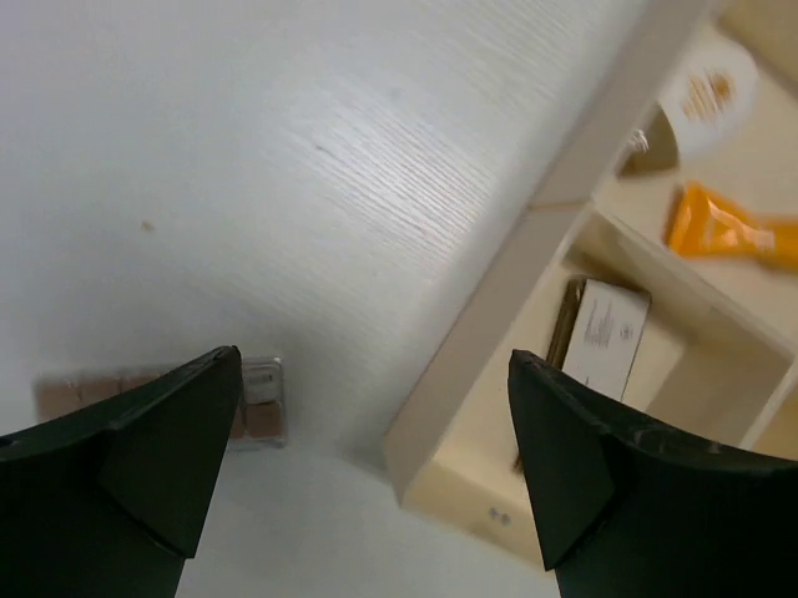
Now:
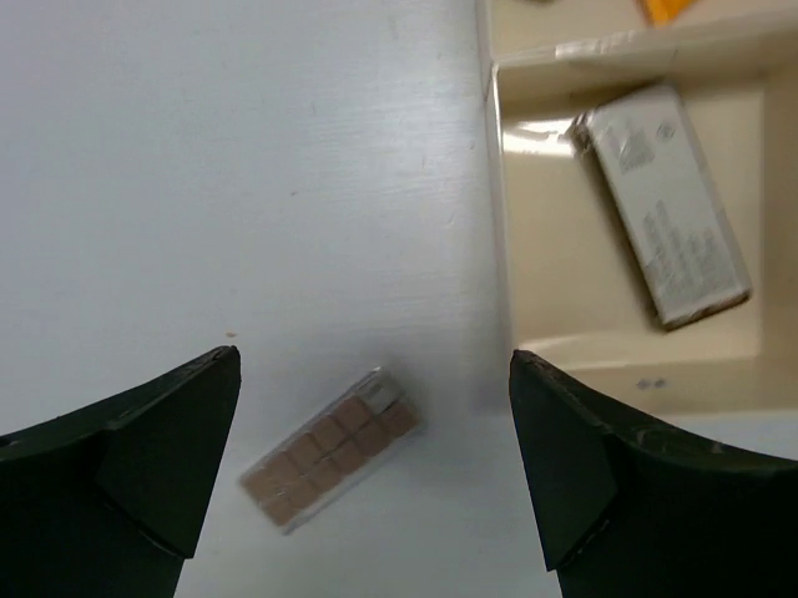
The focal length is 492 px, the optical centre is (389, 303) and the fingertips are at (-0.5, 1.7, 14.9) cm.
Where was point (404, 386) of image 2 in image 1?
[286, 392]
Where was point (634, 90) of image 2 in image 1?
[624, 286]
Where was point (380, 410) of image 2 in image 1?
[255, 401]
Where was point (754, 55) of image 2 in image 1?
[699, 318]
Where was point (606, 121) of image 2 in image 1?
[596, 294]
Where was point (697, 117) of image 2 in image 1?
[645, 337]
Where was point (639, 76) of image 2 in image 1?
[635, 278]
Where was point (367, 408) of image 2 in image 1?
[245, 391]
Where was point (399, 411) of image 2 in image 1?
[270, 413]
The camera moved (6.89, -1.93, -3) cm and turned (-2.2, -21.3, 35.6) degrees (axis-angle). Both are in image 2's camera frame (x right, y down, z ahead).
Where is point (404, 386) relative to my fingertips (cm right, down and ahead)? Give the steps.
Same point in image 1: (286, 392)
Lens distortion: small
With the camera's turn undone = (286, 392) rotated by (2.2, 21.3, -35.6) degrees = (526, 362)
Parallax in x = 526 - 404 = 122 px
Pixels from centre = 526 - 389 = 137 px
Depth = (focal length · move right - pixels from centre · move ahead) / parallax = (492 · 6.89 - 137 · (-3)) / 122 = (3389.88 - (-411)) / 122 = 3800.88 / 122 = 31.2 cm
Right of the camera = (x - centre x) · depth / focal length = (404 - 389) · 31.2 / 492 = 1.0 cm
Down from the camera = (y - centre y) · depth / focal length = (386 - 303) · 31.2 / 492 = 5.3 cm
From the fingertips = (right, down, depth) - fingertips = (1.0, 5.3, 31.2) - (-0.5, 1.7, 14.9) = (1.5, 3.6, 16.3) cm
Would closing now pinch that exact spot? no
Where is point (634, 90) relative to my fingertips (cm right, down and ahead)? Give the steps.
Same point in image 1: (624, 286)
Lens distortion: small
With the camera's turn undone = (624, 286) rotated by (2.2, 21.3, -35.6) degrees = (816, 20)
Parallax in x = 816 - 634 = 182 px
Pixels from centre = 816 - 389 = 427 px
Depth = (focal length · move right - pixels from centre · move ahead) / parallax = (492 · 6.89 - 427 · (-3)) / 182 = (3389.88 - (-1281)) / 182 = 4670.88 / 182 = 25.7 cm
Right of the camera ≈ 13.0 cm
Down from the camera ≈ -11.3 cm
From the fingertips = (right, down, depth) - fingertips = (13.0, -11.3, 25.7) - (-0.5, 1.7, 14.9) = (13.5, -13.0, 10.8) cm
Would closing now pinch that exact spot? no
